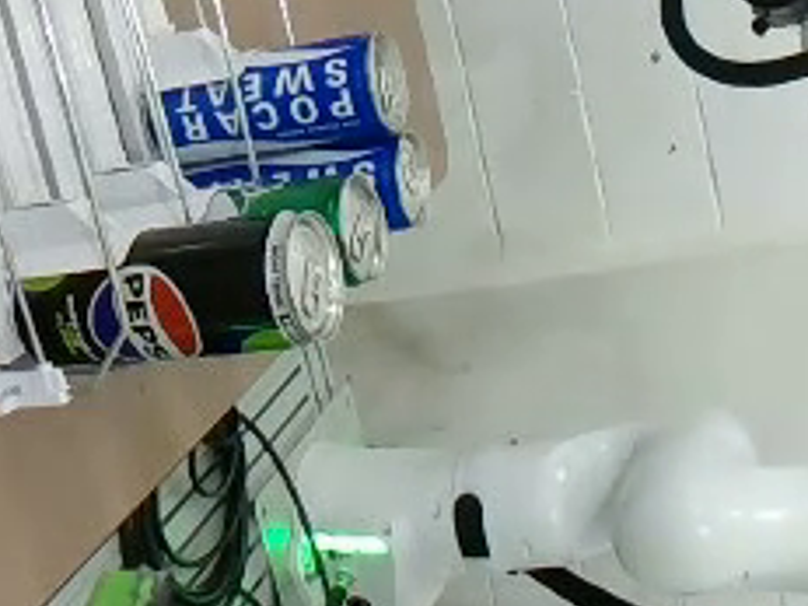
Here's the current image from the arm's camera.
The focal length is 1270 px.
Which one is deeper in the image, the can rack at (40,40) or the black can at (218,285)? The can rack.
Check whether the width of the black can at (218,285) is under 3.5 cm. No.
